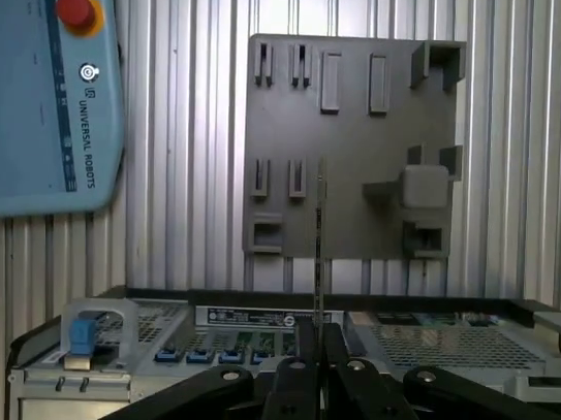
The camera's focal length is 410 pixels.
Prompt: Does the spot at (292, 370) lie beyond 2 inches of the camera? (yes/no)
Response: Yes

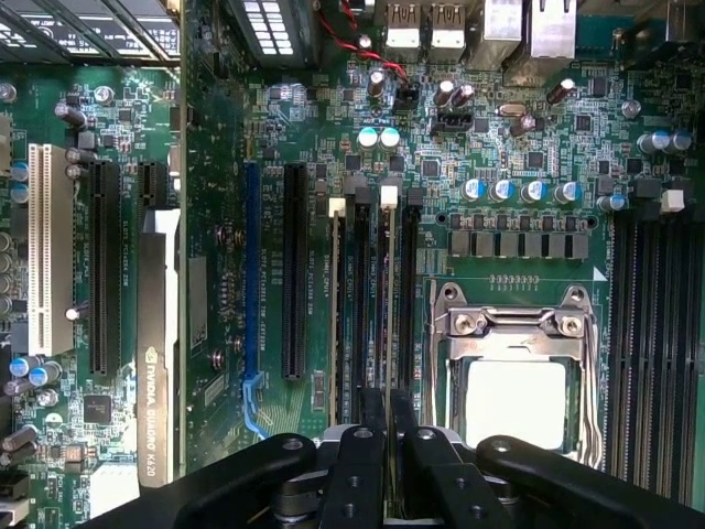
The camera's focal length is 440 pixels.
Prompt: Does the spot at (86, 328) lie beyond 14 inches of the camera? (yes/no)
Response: No

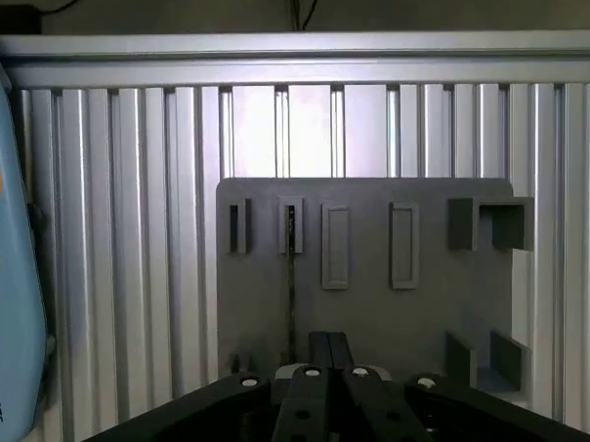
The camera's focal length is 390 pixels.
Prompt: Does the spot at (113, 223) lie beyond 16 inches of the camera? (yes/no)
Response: No

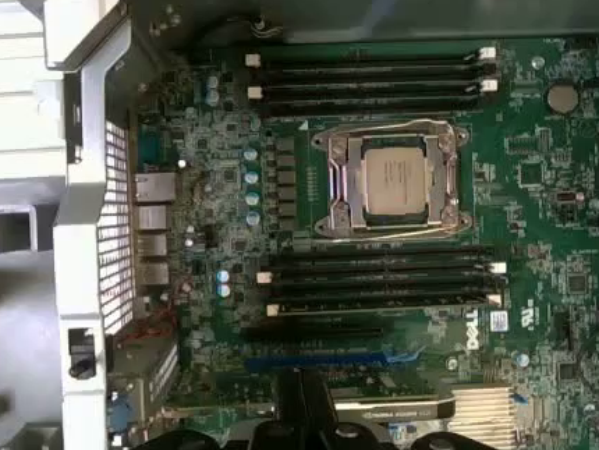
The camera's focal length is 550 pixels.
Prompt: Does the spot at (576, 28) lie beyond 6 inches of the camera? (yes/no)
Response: Yes

